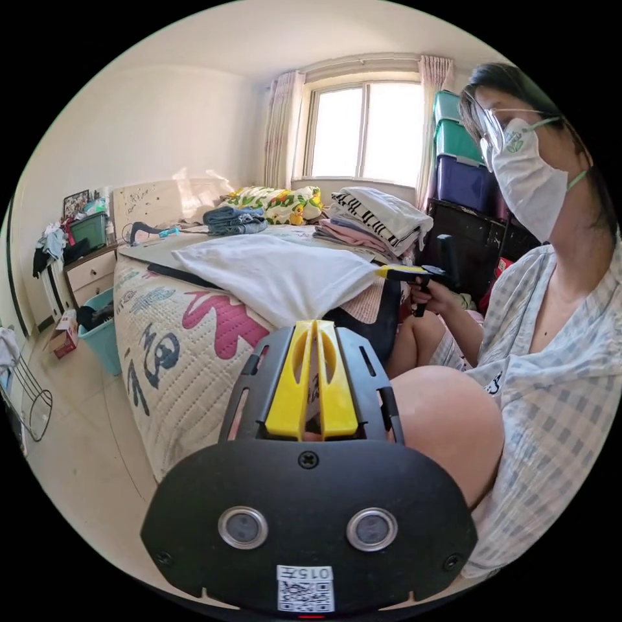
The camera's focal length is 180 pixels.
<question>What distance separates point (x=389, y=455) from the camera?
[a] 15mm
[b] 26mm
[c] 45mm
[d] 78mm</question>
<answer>c</answer>
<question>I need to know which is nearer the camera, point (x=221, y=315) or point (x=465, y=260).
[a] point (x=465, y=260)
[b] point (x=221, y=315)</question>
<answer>b</answer>
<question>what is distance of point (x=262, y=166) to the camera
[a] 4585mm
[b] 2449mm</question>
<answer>b</answer>
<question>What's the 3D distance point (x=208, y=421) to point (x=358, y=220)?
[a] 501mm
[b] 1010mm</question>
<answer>b</answer>
